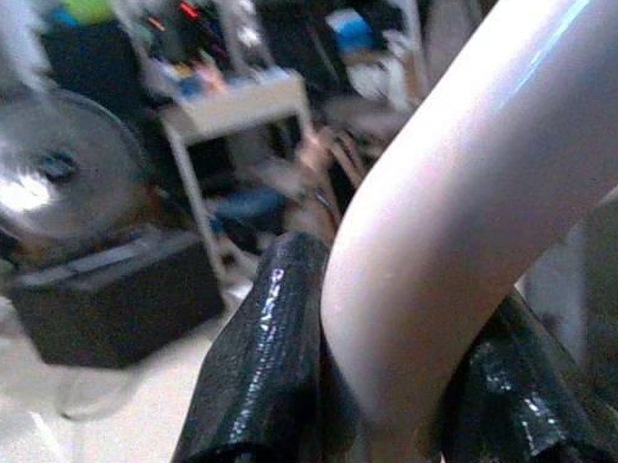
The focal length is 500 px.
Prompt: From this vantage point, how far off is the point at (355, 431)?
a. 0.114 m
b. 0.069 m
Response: b

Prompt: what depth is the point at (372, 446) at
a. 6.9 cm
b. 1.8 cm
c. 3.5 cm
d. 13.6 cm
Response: a

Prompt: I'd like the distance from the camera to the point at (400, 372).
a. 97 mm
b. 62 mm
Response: b

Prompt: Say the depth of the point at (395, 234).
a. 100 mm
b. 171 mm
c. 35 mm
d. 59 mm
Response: d

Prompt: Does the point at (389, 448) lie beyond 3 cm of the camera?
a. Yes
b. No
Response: a

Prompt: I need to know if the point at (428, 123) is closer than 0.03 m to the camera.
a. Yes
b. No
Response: b

